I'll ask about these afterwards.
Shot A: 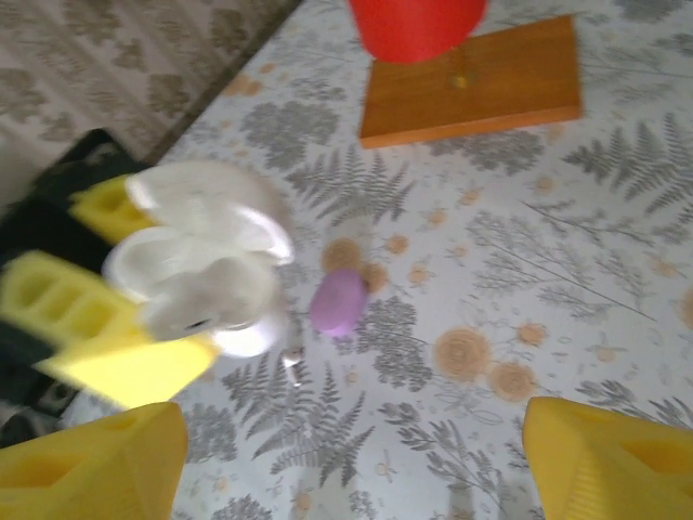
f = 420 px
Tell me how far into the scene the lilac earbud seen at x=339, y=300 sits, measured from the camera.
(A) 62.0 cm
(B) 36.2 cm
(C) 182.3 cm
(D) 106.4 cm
(B) 36.2 cm
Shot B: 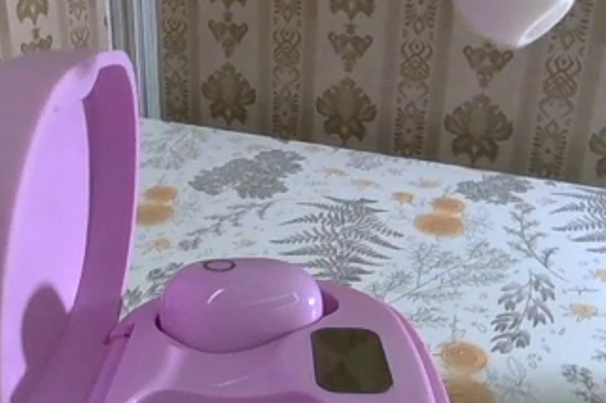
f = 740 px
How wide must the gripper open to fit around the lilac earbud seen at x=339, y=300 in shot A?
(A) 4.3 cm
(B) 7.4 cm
(A) 4.3 cm
